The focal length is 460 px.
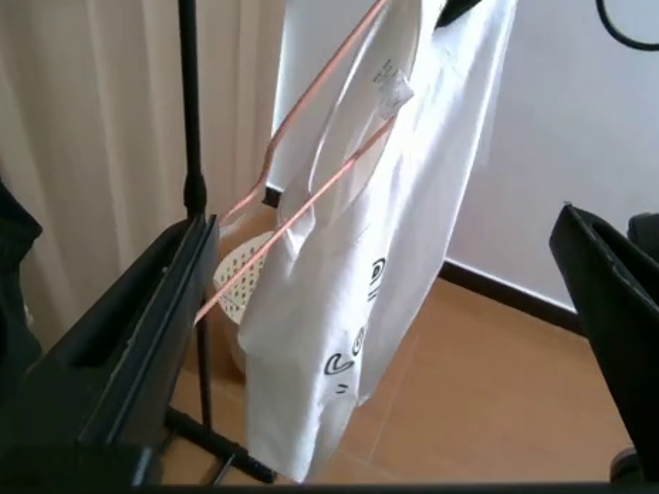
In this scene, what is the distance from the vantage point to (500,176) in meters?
1.358

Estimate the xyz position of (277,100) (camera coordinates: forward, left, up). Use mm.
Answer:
(1580, 177, 504)

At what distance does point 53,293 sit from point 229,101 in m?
0.674

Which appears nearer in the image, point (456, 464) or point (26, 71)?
point (26, 71)

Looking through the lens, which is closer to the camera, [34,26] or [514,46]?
[34,26]

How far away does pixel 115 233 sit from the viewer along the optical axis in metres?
1.106

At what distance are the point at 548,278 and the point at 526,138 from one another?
1.593ft

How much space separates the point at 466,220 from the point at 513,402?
0.579 m

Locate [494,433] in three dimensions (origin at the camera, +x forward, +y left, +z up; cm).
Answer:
(124.6, -45.7, -51.7)

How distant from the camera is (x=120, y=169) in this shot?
1019 mm

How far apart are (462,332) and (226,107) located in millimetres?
1012

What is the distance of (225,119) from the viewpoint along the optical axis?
133.2 centimetres

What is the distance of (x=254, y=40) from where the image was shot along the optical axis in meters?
1.291

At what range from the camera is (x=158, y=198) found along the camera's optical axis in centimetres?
119.2

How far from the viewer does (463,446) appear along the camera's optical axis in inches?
47.74

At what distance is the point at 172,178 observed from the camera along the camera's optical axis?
1214mm

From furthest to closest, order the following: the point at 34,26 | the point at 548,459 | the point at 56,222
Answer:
the point at 548,459 > the point at 56,222 > the point at 34,26

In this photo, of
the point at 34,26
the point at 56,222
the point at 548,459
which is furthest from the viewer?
the point at 548,459

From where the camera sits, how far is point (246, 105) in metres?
1.406

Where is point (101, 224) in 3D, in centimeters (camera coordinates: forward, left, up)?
(105.0, 51.2, 5.0)

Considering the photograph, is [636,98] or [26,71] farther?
[636,98]

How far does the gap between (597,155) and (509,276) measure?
48.6 centimetres

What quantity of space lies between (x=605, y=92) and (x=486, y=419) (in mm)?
925
